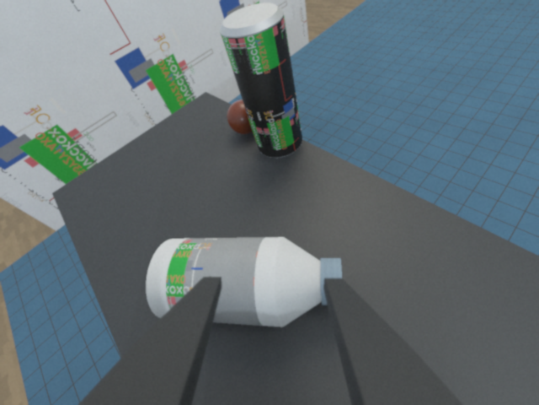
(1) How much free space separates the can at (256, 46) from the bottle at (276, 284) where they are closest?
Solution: 4.7 in
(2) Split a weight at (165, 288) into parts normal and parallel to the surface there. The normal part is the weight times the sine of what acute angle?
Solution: 55°
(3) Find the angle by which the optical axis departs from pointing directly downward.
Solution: 39°
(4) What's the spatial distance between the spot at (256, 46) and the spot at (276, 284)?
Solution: 6.9 in
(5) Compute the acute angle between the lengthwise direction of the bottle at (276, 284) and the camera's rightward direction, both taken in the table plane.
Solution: 6°
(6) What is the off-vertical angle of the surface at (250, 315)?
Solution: 23°
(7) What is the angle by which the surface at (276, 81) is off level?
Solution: 90°
